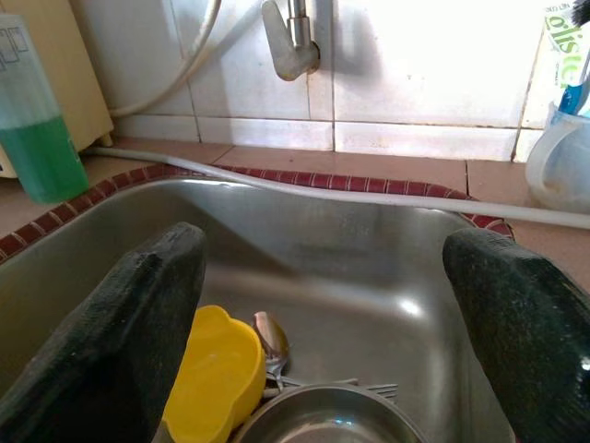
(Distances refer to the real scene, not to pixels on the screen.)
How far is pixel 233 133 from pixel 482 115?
291 millimetres

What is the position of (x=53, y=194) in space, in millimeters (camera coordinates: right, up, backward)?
(-250, 23, -379)

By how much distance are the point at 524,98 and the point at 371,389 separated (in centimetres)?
31.3

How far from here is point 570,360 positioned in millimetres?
58

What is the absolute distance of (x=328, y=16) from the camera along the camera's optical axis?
1.221 feet

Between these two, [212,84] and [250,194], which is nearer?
[250,194]

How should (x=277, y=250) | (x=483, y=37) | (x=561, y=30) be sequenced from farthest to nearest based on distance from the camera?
(x=277, y=250) → (x=483, y=37) → (x=561, y=30)

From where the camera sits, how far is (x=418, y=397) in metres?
0.33

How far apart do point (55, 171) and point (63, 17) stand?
0.19 meters

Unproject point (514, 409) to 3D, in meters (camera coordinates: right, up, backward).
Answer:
(0.043, -0.037, -0.071)

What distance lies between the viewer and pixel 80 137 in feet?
1.50

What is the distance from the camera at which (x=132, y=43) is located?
0.46 m

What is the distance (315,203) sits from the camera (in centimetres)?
37.7

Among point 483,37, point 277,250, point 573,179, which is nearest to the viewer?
point 573,179

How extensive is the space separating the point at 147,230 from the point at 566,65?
1.405ft

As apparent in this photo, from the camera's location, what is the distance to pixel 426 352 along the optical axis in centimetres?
35.5

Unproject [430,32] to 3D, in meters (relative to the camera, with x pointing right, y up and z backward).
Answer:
(0.130, 0.175, -0.351)

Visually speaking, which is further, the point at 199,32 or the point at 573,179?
the point at 199,32

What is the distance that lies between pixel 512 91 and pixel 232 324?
35.2 cm

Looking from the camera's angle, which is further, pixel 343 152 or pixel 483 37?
pixel 343 152

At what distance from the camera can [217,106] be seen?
0.47 metres

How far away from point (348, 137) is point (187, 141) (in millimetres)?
226

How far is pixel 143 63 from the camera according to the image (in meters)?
0.47
